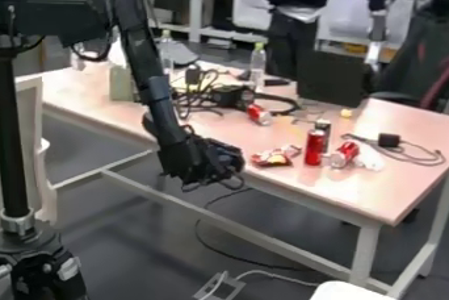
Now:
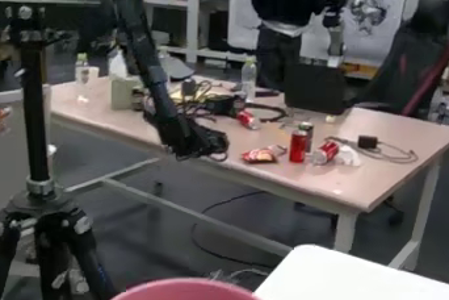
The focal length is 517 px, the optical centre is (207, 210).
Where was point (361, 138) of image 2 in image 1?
[382, 137]
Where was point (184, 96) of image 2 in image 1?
[188, 85]
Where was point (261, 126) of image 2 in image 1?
[272, 121]
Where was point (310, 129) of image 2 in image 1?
[327, 128]
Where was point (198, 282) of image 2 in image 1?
out of view
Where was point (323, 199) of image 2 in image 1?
[343, 210]
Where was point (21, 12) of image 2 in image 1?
out of view
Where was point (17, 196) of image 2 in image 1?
out of view
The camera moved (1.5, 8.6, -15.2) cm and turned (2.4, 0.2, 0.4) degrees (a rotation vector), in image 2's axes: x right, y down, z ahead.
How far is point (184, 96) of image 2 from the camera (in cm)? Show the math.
In image 1: (188, 85)
Lens distortion: small
With the camera's turn undone = (188, 85) rotated by (-2.4, -0.2, -0.4) degrees = (186, 108)
Parallax in y = 108 - 96 = 12 px
Pixels from centre = 108 - 210 = -102 px
Depth = (focal length · move down - pixels from centre · move ahead) / parallax = (517 · 8.6 - (-102) · (-15.2)) / 12 = (4446.2 - 1550.4) / 12 = 2895.8 / 12 = 241.3 cm
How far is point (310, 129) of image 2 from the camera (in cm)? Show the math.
In image 1: (327, 128)
Lens distortion: small
With the camera's turn undone = (327, 128) rotated by (-2.4, -0.2, -0.4) degrees = (324, 149)
Parallax in y = 149 - 129 = 20 px
Pixels from centre = 149 - 210 = -61 px
Depth = (focal length · move down - pixels from centre · move ahead) / parallax = (517 · 8.6 - (-61) · (-15.2)) / 20 = (4446.2 - 927.2) / 20 = 3519 / 20 = 175.9 cm
